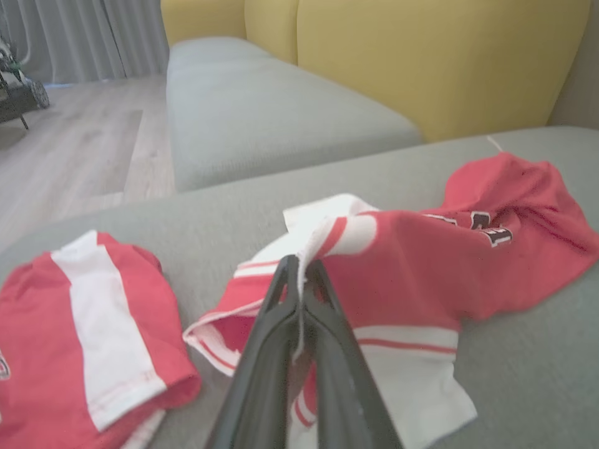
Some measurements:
The shorts at (55, 337) appears at a camera distance of 20 centimeters.
Along the camera's viewing axis, pixel (5, 233) is 98 centimeters out.
The camera sees the shirt at (417, 280) at a depth of 17 centimeters.
Out of pixel (279, 219) and pixel (389, 156), the one further from the camera is pixel (389, 156).
Comparing how far pixel (424, 36) and pixel (262, 193) are from the camera, the farther is pixel (424, 36).
Of pixel (533, 173) and pixel (60, 18), the one sitting further away is pixel (60, 18).
distance from pixel (5, 233) to pixel (389, 156) is roughly 124 centimeters
